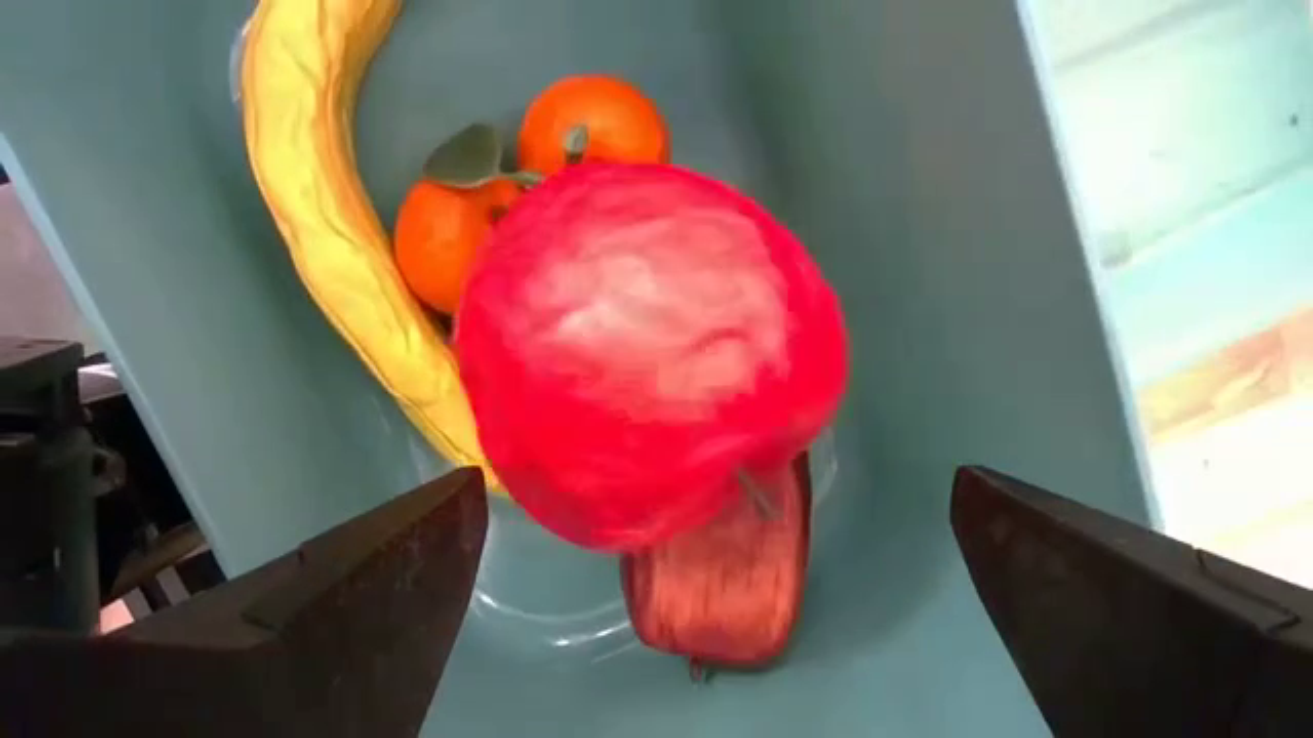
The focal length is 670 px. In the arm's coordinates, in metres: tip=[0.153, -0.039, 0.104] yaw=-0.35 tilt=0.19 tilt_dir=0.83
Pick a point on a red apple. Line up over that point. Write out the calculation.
Red apple: pixel (647, 351)
Going straight down, the gripper lands at: (720, 482)
Gap right in the image ≈ -0.013 m
Gap up in the image ≈ 0.023 m
Image right, in the arm's axes = (cos(yaw), sin(yaw)) = (cos(-0.35), sin(-0.35)) = (0.939, -0.343)
Image up, in the arm's axes = (-sin(yaw), cos(yaw)) = (0.343, 0.939)
Move = gap right × image right + gap up × image up = -0.013 × (0.939, -0.343) + 0.023 × (0.343, 0.939) = (-0.004, 0.026) m
New position = tip + move = (0.153, -0.039) + (-0.004, 0.026) = (0.149, -0.013) m
Length of the move = √((-0.004)² + 0.026²) = 0.026 m
Lined up already (within 0.02 m)? 0.026 ≥ 0.02, so no
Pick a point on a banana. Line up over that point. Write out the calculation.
Banana: pixel (337, 226)
Going straight down, the gripper lands at: (720, 482)
Gap right in the image ≈ -0.092 m
Gap up in the image ≈ 0.046 m
Image right, in the arm's axes = (cos(yaw), sin(yaw)) = (cos(-0.35), sin(-0.35)) = (0.939, -0.343)
Image up, in the arm's axes = (-sin(yaw), cos(yaw)) = (0.343, 0.939)
Move = gap right × image right + gap up × image up = -0.092 × (0.939, -0.343) + 0.046 × (0.343, 0.939) = (-0.071, 0.075) m
New position = tip + move = (0.153, -0.039) + (-0.071, 0.075) = (0.082, 0.036) m
Length of the move = √((-0.071)² + 0.075²) = 0.103 m
Lined up already (within 0.02 m)? 0.103 ≥ 0.02, so no
